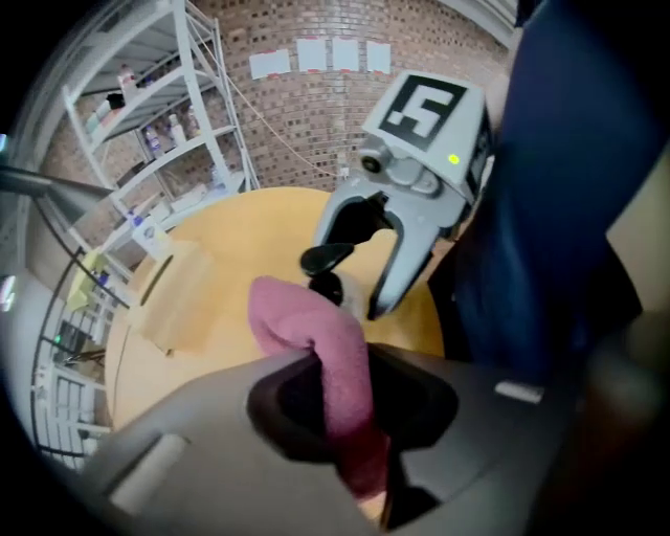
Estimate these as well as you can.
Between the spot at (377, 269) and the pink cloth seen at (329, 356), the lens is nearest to the pink cloth seen at (329, 356).
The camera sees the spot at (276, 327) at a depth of 101 millimeters.
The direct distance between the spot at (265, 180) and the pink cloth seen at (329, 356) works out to 1664 millimeters.
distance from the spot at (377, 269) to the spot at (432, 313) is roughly 128 millimeters
